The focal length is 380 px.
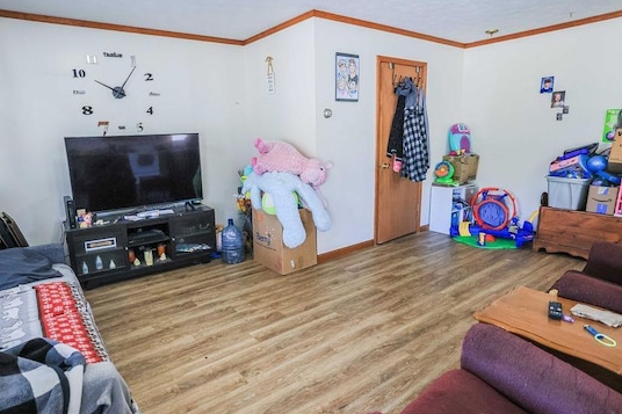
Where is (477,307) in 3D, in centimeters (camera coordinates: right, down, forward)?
(124, 76, 289)

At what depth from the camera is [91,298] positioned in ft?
9.97

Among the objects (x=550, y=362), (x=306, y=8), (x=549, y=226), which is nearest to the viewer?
(x=550, y=362)

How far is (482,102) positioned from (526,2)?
1573 mm

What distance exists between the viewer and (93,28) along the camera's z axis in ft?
11.0

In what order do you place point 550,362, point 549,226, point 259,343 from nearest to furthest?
point 550,362, point 259,343, point 549,226

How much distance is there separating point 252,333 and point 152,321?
30.1 inches

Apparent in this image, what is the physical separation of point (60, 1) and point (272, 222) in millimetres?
2457

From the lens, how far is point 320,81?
350 cm

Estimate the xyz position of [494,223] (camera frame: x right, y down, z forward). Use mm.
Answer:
(2140, 191, 4521)

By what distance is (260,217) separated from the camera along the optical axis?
3686 mm

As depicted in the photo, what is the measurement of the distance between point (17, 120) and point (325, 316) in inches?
122

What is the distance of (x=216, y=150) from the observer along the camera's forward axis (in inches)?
169

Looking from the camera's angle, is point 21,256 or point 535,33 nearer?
point 21,256

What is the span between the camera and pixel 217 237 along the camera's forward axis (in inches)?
158

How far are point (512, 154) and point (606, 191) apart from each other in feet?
3.81

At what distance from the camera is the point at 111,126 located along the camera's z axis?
358 cm

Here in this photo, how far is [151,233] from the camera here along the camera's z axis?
354cm

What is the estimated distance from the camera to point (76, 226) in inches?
123

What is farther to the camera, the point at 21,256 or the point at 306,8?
the point at 306,8

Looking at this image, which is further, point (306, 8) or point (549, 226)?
point (549, 226)

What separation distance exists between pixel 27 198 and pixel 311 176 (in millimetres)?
2582

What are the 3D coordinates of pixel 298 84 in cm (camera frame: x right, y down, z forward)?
(-12, -118, 361)
